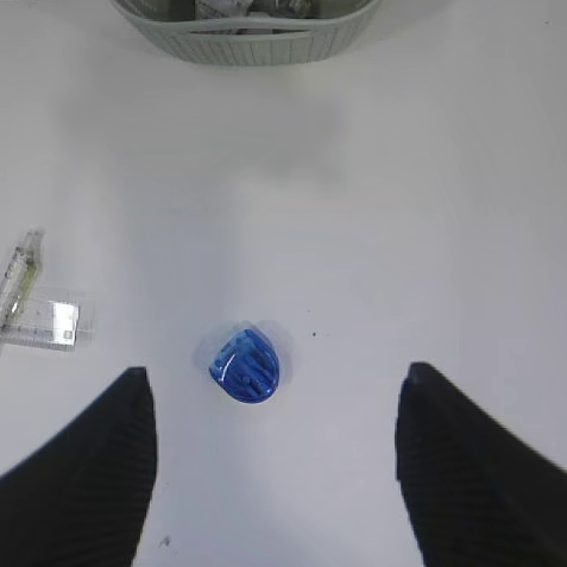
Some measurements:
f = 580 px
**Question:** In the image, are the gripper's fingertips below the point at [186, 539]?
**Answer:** no

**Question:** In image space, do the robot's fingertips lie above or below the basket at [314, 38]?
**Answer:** below

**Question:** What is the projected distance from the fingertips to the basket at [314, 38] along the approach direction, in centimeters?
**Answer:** 21.4

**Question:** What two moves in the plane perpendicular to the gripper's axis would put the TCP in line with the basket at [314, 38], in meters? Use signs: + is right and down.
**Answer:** [0.025, -0.052]

